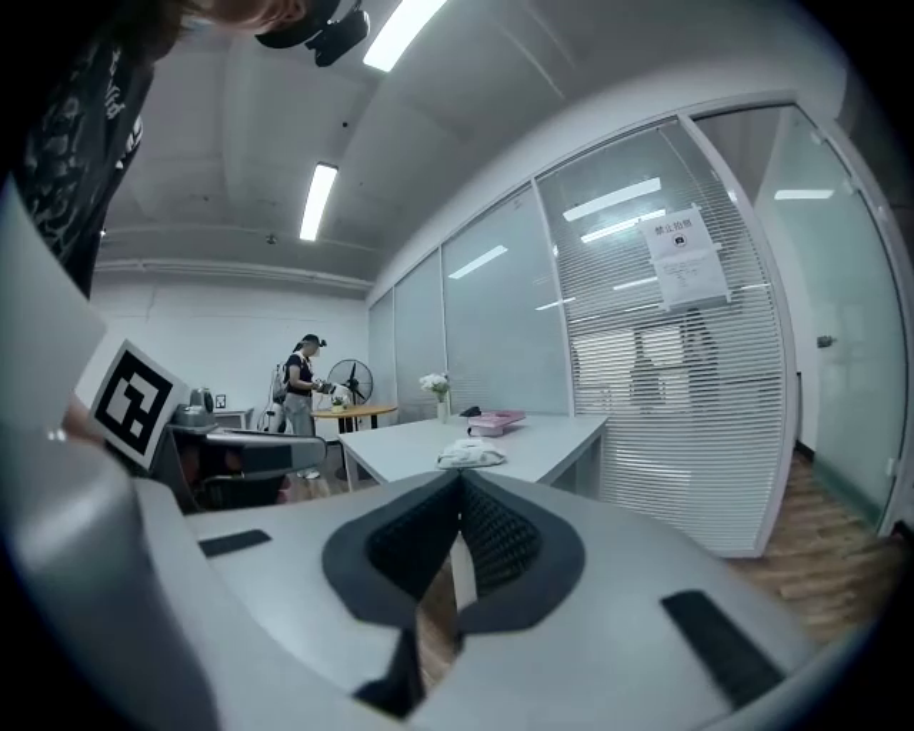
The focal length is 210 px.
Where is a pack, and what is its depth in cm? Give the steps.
Pixel: (469, 454)
Opposite edges: (440, 453), (501, 453)
Apparent size = 501 - 440 = 61 px
Actual size ≈ 17.7 cm
Distance from the camera = focal length · actual size / apparent size = 210 · 17.7 / 61 = 60.9 cm
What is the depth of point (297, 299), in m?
3.090
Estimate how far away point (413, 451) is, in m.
0.760
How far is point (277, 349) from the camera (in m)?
2.818
